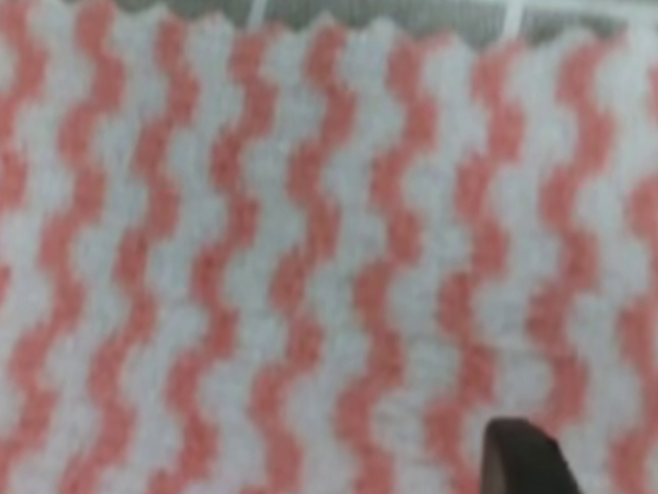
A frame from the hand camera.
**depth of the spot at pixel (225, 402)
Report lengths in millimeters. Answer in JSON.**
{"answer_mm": 159}

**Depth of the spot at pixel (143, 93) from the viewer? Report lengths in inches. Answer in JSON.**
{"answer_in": 7.1}

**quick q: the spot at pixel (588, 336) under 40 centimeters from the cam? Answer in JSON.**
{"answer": true}

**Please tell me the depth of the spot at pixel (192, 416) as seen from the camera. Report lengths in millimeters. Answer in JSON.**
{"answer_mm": 159}

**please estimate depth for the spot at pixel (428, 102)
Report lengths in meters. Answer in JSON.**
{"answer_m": 0.175}

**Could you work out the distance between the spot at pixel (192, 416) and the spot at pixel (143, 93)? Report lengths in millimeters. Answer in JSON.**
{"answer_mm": 63}

